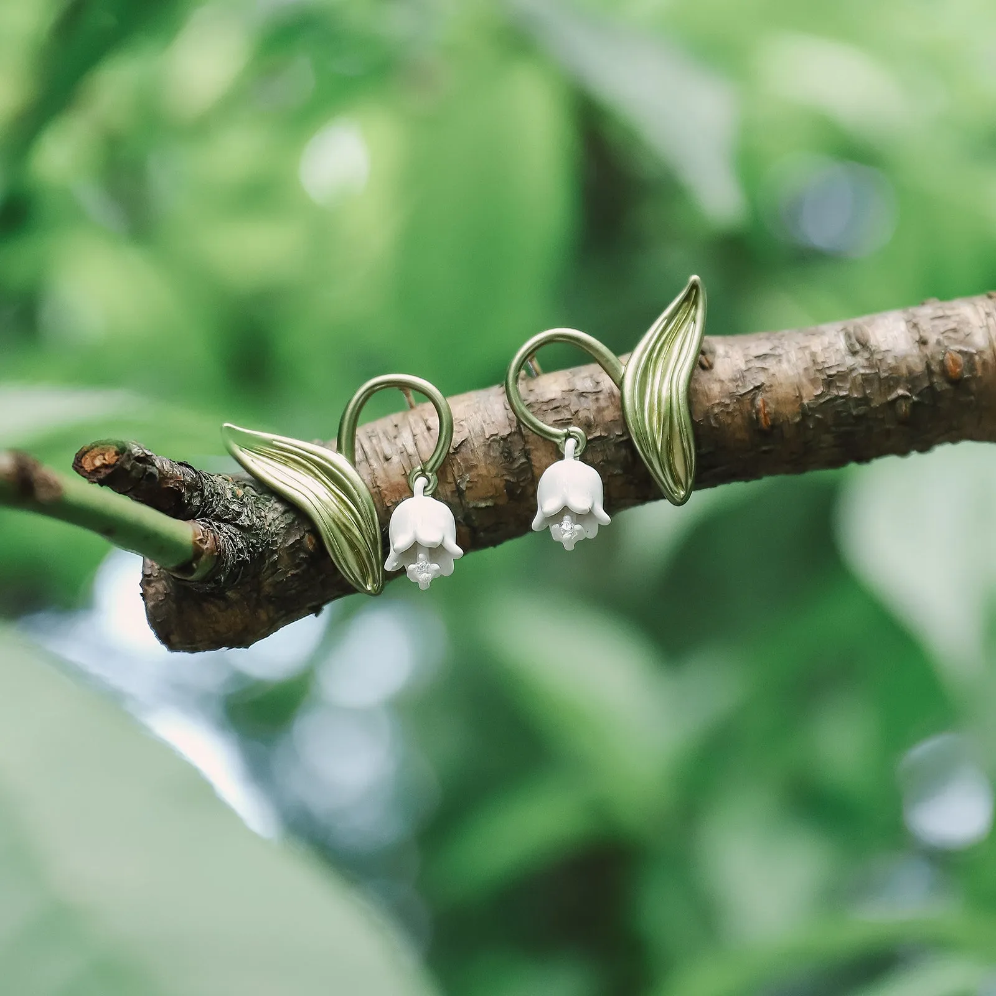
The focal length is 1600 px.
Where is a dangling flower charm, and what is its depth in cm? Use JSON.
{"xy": [570, 500], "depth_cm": 14.7}
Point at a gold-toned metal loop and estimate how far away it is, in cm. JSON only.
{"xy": [527, 358], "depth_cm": 15.5}
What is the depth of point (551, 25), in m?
0.212
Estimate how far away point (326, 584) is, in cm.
15.0
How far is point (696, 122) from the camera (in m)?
0.204
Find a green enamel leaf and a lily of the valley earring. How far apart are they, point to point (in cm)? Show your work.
Green enamel leaf: at (667, 393), depth ~ 15.3 cm
Lily of the valley earring: at (640, 416), depth ~ 15.3 cm
Difference across the image ~ 0.3 cm
Depth difference = 15.3 - 15.3 = 0.0 cm
Total distance = sqrt(difference across the image**2 + depth difference**2) = sqrt(0.3**2 + 0.0**2) = 0.3 cm
